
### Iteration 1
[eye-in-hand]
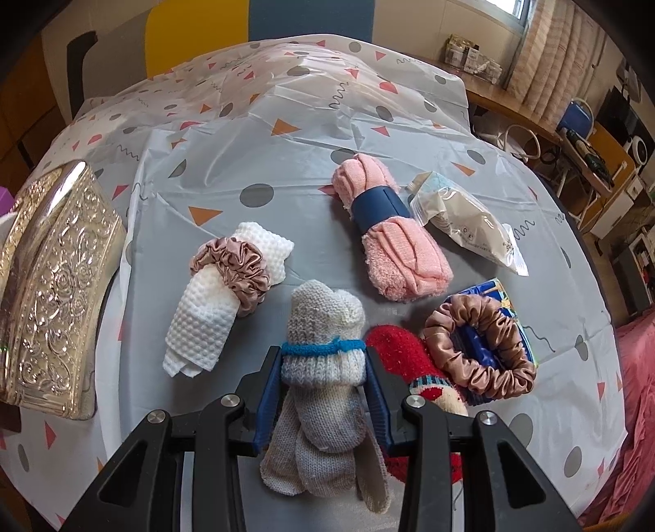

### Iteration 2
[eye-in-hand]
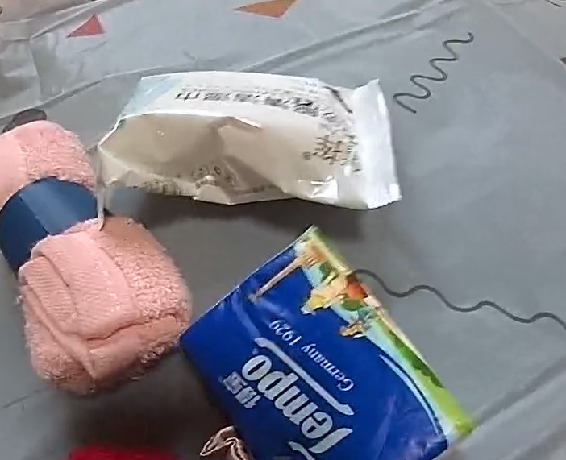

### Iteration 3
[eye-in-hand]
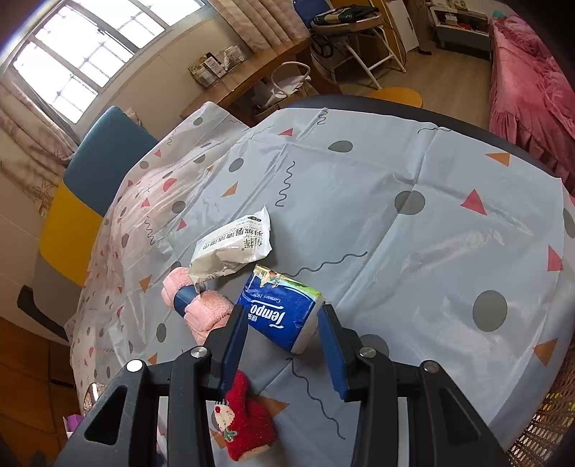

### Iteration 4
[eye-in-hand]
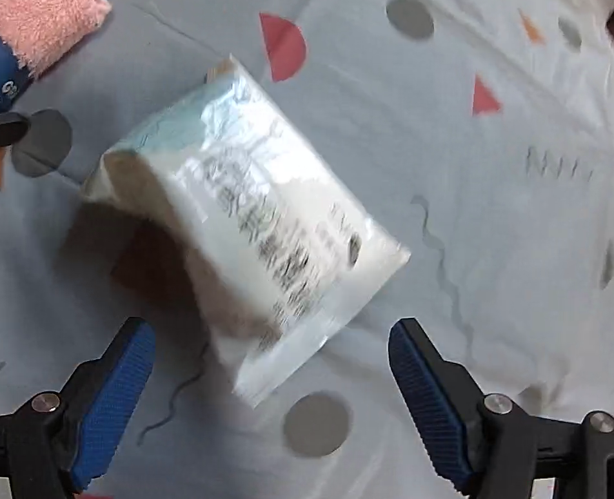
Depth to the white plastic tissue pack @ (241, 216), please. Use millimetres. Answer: 118
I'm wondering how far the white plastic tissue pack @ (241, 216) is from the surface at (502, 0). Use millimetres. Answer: 244
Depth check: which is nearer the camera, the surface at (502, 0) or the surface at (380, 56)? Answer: surface at (380, 56)
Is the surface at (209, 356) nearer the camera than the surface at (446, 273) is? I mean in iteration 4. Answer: yes
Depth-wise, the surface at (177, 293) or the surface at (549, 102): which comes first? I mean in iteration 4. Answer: surface at (177, 293)
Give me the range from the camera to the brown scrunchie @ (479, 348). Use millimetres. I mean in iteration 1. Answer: 121
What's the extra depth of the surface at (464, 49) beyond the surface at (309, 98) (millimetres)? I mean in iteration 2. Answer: 50
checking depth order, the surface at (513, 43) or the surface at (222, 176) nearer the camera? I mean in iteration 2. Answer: surface at (222, 176)
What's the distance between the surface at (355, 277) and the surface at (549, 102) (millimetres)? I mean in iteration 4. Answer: 195
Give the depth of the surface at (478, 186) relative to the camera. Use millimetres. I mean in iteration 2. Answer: 189
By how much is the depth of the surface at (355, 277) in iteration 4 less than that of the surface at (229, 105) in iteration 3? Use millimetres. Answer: 435
